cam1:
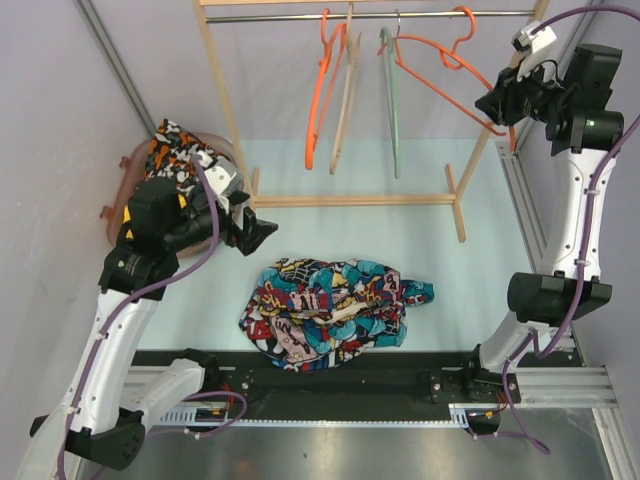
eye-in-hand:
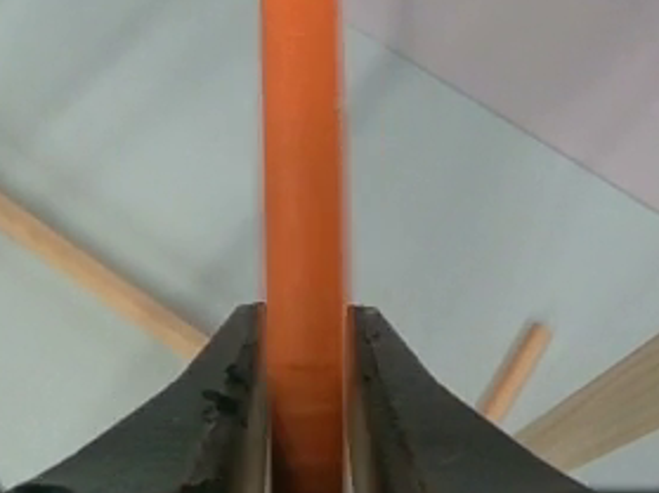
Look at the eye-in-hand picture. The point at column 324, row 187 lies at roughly 4 in from the camera.
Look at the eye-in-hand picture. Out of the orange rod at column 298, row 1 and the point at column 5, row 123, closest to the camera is the orange rod at column 298, row 1.
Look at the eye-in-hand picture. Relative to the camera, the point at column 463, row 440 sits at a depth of 4 in.
